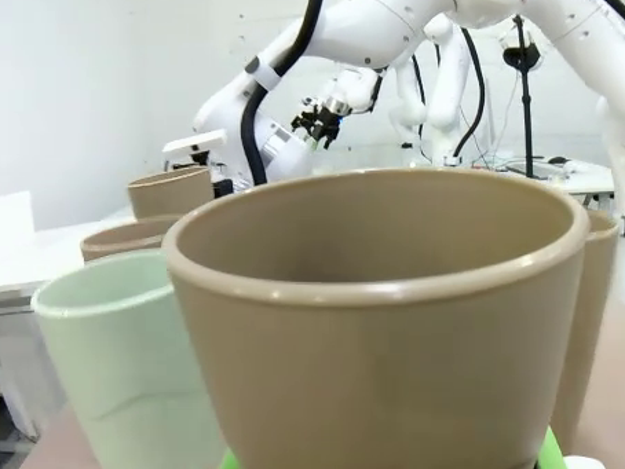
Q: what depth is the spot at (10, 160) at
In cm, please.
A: It's 164.8 cm away.
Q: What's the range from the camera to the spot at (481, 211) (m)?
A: 0.113 m or so.
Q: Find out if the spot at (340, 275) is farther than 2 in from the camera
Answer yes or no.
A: yes
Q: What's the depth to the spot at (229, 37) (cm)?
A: Approximately 332.1 cm.
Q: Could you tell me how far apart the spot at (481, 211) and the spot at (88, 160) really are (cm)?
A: I get 256.1 cm.
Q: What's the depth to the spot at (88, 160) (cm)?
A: That's 235.4 cm.
